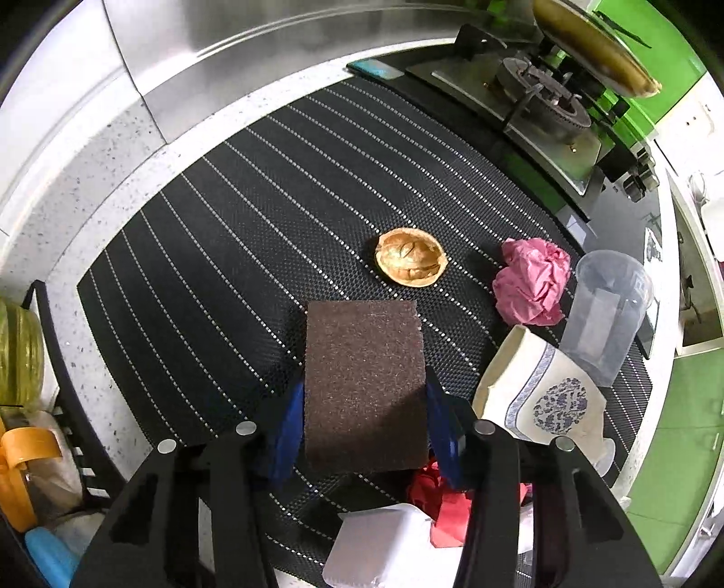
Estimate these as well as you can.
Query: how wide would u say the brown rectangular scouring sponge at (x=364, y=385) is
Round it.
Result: around 5 centimetres
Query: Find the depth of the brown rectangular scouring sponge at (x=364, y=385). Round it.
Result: around 10 centimetres
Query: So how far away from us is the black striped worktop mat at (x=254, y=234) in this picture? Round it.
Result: around 15 centimetres
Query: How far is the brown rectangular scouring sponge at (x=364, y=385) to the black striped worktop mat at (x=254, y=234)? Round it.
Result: around 10 centimetres
